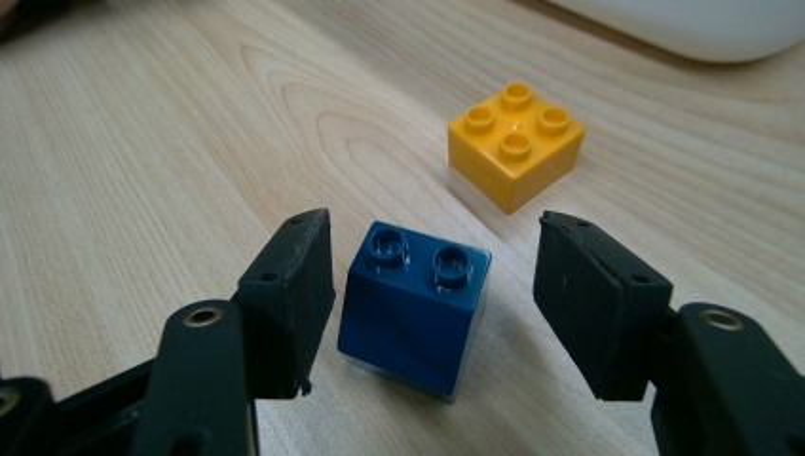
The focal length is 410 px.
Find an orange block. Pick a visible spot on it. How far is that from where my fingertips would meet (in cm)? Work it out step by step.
Where the fingertips would meet: pixel (434, 252), depth: about 11.2 cm
Orange block: pixel (515, 137), depth: about 12.6 cm
Forward = object depth - fingertip depth = 12.6 - 11.2 = 1.4 cm
Right of the fingertips: about 2.6 cm
Down from the fingertips: about -3.4 cm
Straight-line distance = sqrt(forward^2 + right^2 + down^2) = sqrt(1.4^2 + 2.6^2 + (-3.4)^2) = 4.5 cm
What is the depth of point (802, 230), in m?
0.12
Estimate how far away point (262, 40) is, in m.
0.21
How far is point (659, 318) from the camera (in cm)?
6.9
